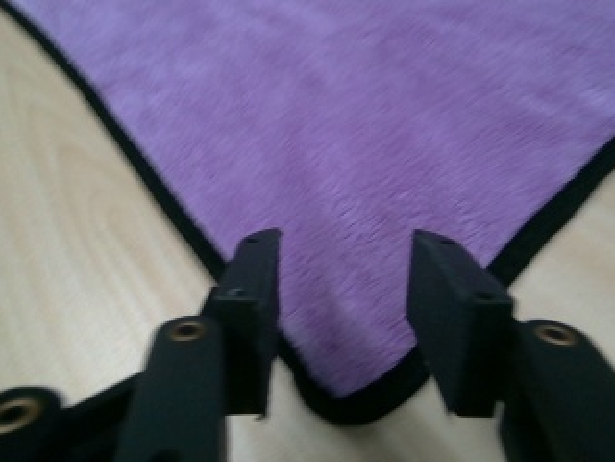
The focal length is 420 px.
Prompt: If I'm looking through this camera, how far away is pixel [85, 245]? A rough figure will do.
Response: About 16 centimetres.

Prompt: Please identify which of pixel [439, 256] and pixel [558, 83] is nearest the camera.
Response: Pixel [439, 256].

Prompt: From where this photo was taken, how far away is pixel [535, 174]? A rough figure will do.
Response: About 16 centimetres.

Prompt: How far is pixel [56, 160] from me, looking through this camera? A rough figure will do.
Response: About 19 centimetres.

